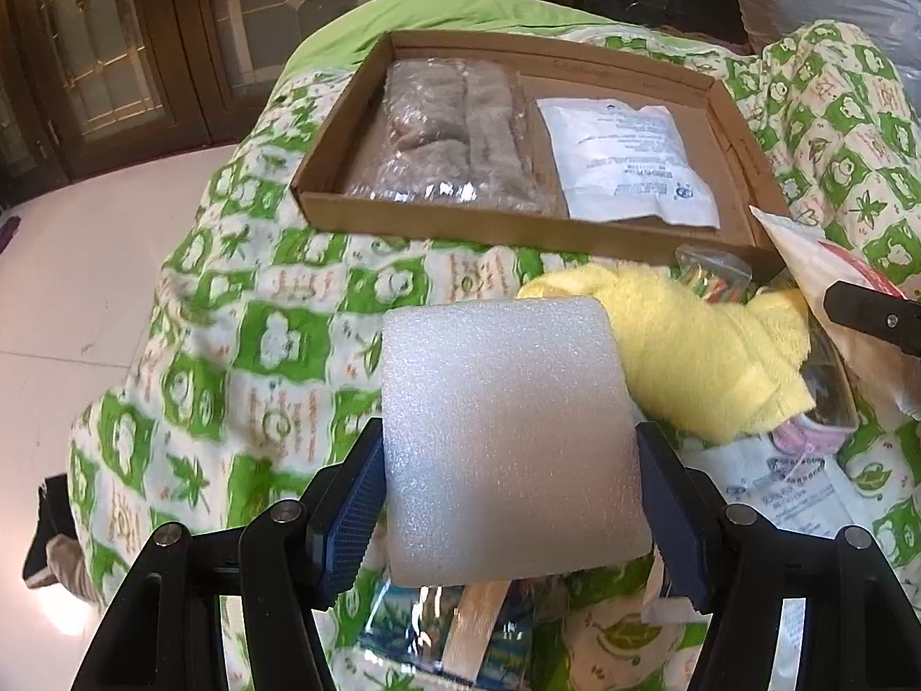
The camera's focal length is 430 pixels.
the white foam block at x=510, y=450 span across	6.5 cm
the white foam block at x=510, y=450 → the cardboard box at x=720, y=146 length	32.5 cm
